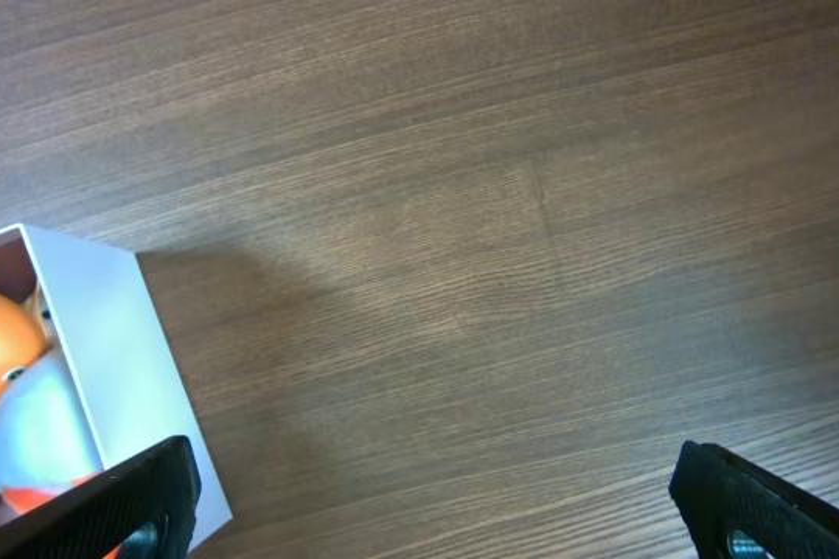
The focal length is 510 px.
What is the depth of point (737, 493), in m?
0.079
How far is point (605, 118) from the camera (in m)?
0.352
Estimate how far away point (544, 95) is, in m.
0.355
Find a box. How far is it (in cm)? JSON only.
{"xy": [146, 416], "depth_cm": 27.7}
